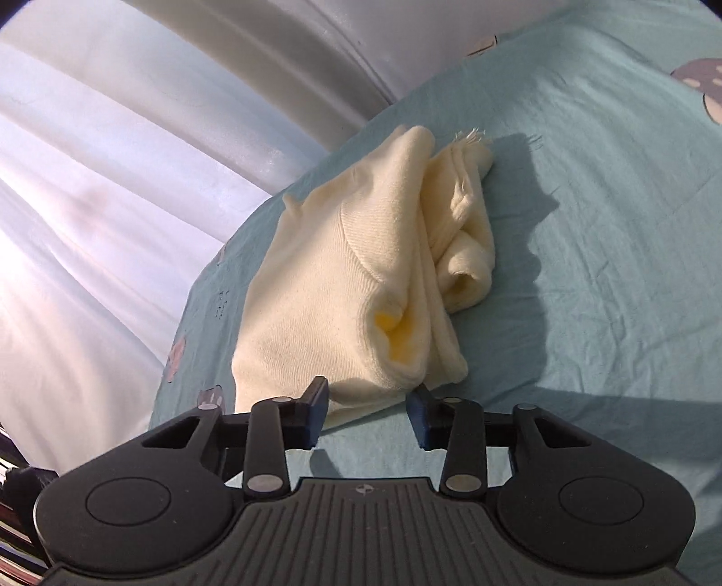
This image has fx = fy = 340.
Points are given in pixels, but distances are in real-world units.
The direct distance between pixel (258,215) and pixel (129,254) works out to forty-six centimetres.
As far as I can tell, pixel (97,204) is sixty-two centimetres from the camera.
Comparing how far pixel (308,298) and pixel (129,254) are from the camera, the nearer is pixel (308,298).
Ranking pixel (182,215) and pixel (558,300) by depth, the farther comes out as pixel (182,215).
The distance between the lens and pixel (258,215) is sixty centimetres.
